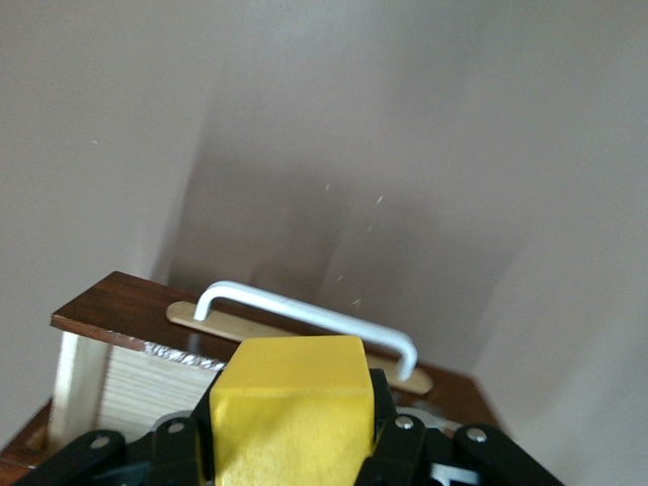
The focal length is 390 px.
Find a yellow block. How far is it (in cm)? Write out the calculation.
Position in the image: (291, 399)
Edge pixels: (212, 411), (373, 411)
Apparent span = 373 − 212 = 161 px
True span ≈ 4.9 cm
Distance from the camera = focal length × true span / apparent span = 390 × 4.9 / 161 = 11.9 cm
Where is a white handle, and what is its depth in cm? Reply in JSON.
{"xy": [390, 338], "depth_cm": 28.1}
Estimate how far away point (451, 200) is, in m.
0.399
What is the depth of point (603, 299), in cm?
43.5
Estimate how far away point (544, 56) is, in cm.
35.3
